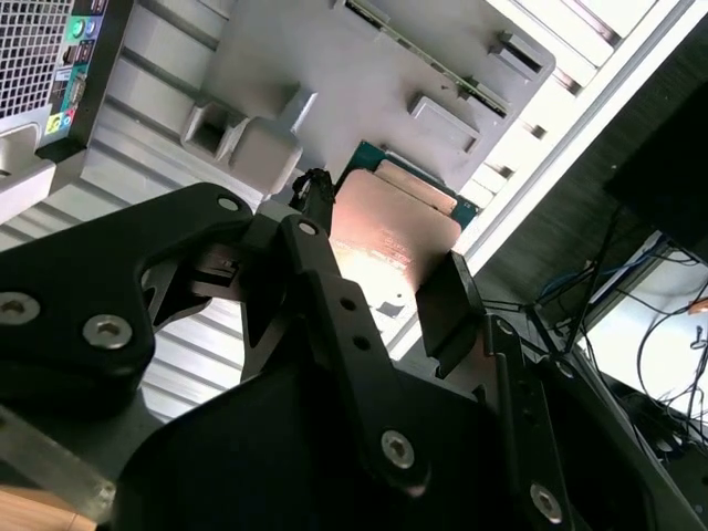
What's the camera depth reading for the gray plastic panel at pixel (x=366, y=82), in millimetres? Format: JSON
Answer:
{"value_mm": 326}
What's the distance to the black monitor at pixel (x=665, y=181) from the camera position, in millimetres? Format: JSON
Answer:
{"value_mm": 1069}
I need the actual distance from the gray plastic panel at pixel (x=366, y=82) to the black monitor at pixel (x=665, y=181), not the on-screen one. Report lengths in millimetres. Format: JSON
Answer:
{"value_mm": 1066}
